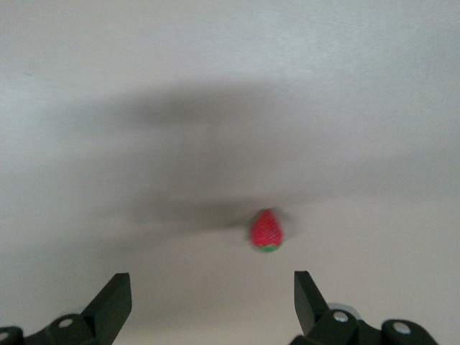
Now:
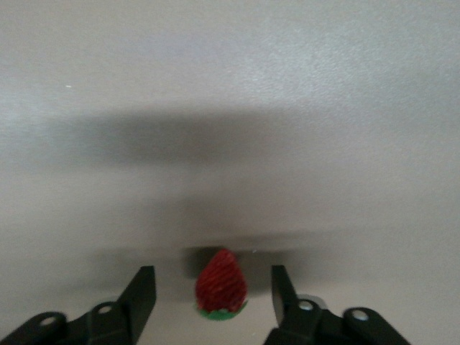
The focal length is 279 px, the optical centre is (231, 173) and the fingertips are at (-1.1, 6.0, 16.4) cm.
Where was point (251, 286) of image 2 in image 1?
[286, 232]
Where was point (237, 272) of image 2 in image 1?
[276, 225]
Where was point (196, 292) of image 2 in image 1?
[250, 235]
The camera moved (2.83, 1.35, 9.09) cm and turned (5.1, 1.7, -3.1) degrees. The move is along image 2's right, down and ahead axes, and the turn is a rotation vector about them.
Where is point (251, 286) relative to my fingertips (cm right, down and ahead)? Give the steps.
Match in image 1: (286, 232)
Lens distortion: small
Corrected for the turn = (286, 232) rotated by (-5.1, -1.7, 3.1) degrees = (275, 261)
Parallax in y = 261 − 286 = -25 px
Pixels from centre = 261 − 173 = 88 px
Depth = (focal length × move down − pixels from centre × move ahead) ÷ parallax = (279 × 1.35 − 88 × 9.09) ÷ (-25) = (376.65 − 799.92) ÷ (-25) = -423.27 ÷ (-25) = 16.9 cm
Right of the camera = (x − centre x) × depth ÷ focal length = (251 − 231) × 16.9 ÷ 279 = 1.2 cm
Down from the camera = (y − centre y) × depth ÷ focal length = (286 − 173) × 16.9 ÷ 279 = 6.8 cm
Offset = (right, down, depth) − fingertips = (1.2, 6.8, 16.9) − (-1.1, 6.0, 16.4) = (2.3, 0.8, 0.5) cm
Between the fingers? maybe
